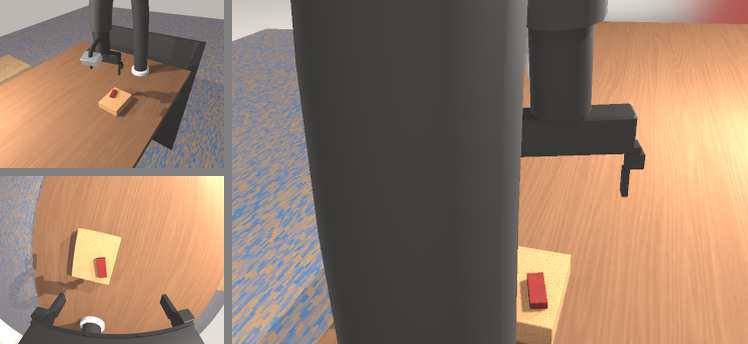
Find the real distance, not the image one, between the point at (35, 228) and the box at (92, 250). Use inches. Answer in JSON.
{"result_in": 7.1}
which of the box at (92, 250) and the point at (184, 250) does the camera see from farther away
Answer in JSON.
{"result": "point at (184, 250)"}
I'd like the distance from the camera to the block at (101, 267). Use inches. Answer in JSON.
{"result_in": 8.2}
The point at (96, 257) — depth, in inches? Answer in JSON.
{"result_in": 8.3}
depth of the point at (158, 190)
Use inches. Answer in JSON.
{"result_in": 7.5}
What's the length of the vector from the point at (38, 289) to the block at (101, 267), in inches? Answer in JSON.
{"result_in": 10.1}
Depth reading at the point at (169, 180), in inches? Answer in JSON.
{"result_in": 7.0}
